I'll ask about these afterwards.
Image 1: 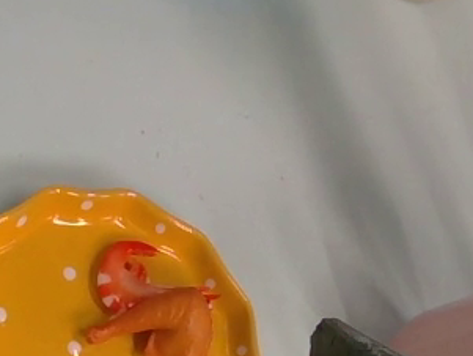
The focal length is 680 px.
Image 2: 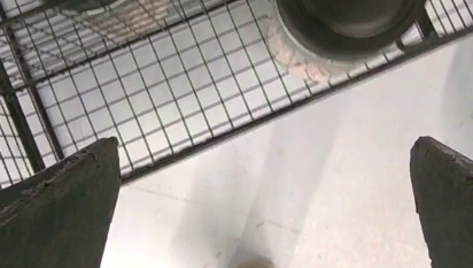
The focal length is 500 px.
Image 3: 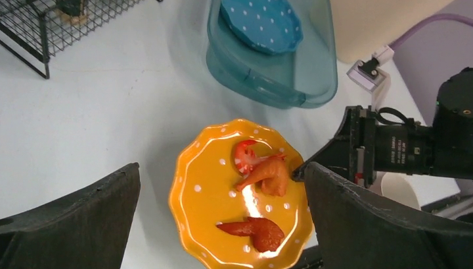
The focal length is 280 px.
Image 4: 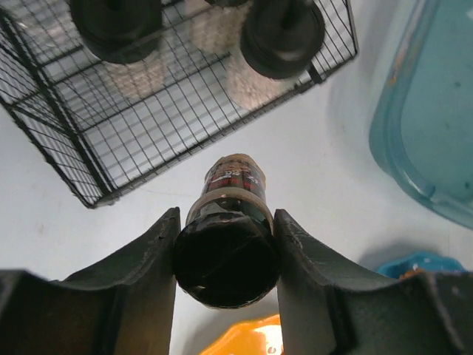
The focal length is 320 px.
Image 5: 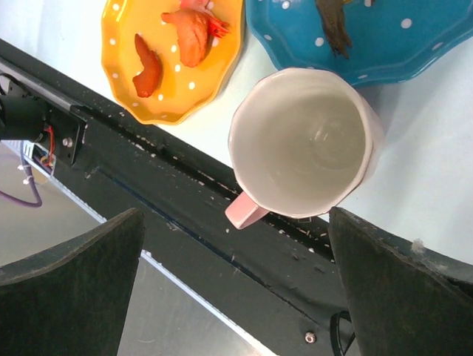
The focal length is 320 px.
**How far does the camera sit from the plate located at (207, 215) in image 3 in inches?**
13.1 in.

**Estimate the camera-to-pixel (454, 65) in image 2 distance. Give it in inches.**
13.3 in.

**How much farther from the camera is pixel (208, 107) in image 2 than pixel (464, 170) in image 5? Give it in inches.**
4.4 in.

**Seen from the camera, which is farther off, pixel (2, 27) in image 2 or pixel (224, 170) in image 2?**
Pixel (224, 170) in image 2.

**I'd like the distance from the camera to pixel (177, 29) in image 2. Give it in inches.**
13.2 in.

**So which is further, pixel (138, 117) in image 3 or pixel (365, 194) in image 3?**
Pixel (138, 117) in image 3.

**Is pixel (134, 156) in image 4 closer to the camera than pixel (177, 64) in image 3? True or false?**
True.

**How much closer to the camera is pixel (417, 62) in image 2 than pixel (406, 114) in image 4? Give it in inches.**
2.8 in.

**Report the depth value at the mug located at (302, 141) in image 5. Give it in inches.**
10.0 in.

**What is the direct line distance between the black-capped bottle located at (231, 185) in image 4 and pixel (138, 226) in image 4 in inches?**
9.4 in.

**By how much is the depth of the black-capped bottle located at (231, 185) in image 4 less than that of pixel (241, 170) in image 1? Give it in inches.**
13.5 in.

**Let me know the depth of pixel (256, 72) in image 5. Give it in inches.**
12.0 in.

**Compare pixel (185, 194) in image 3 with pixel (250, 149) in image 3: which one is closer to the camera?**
Pixel (185, 194) in image 3.

